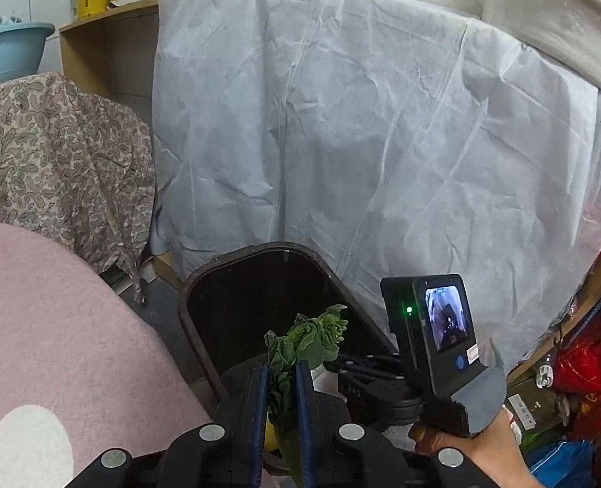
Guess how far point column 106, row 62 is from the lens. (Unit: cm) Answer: 86.6 cm
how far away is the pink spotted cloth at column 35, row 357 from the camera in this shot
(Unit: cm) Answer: 14.1 cm
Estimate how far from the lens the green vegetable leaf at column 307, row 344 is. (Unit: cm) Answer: 12.7 cm
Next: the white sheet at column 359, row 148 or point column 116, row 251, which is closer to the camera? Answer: the white sheet at column 359, row 148
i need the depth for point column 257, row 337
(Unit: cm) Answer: 59.1 cm
